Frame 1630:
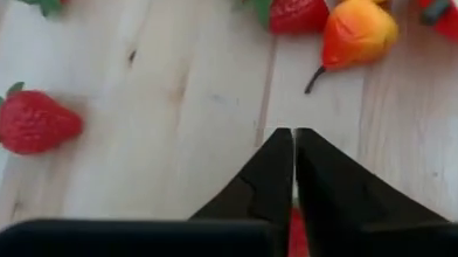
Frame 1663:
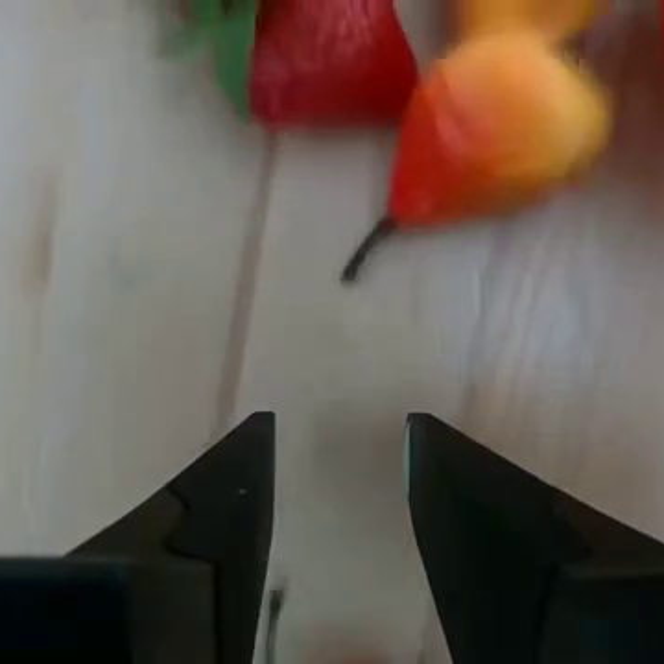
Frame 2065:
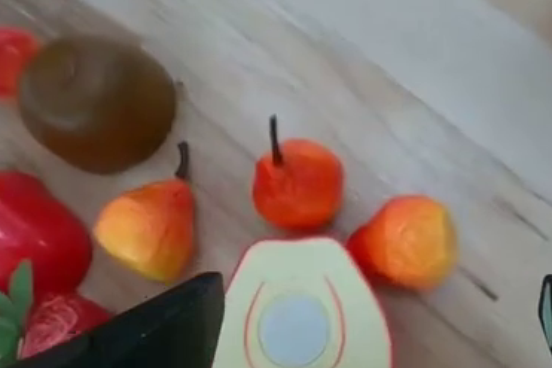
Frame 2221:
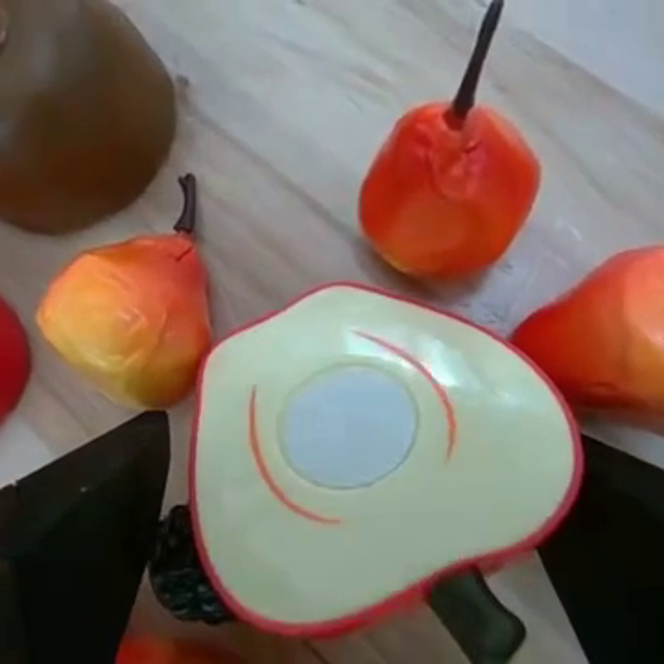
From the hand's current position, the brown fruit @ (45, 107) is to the left.
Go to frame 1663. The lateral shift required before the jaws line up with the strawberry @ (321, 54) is 0.5 centimeters to the left.
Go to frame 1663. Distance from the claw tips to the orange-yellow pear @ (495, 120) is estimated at 5.8 centimeters.
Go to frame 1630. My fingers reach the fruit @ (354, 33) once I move 3.0 centimeters to the right, 1.7 centimeters up and 6.2 centimeters forward.
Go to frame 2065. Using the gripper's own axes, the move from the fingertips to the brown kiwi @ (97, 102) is 9.0 centimeters to the left, 3.4 centimeters up and 6.4 centimeters forward.
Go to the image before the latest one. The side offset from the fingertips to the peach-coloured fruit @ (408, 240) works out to 0.9 centimeters to the right.
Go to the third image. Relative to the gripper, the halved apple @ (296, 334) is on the left.
